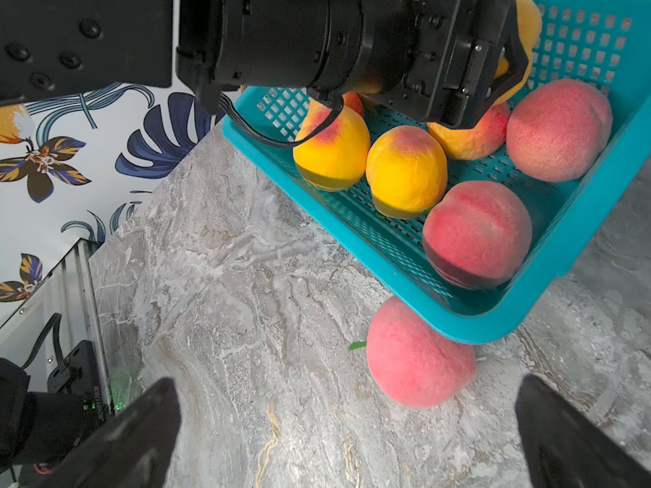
Input: Side of the yellow peach near (405,160) with respect to the end effector: left or right?
Output: Right
Input: What horizontal-and-vertical displacement aligns the gripper with the teal basket near (627,36)?
Output: Right 20.2 centimeters and up 7.6 centimeters
Input: If we only count the gripper's forward direction, how far is the teal basket near (627,36) from the fingertips?
Output: 21.7 centimeters
Input: how much further does the gripper need to advance to be level with the yellow peach near (405,160)
Output: 21.9 centimeters
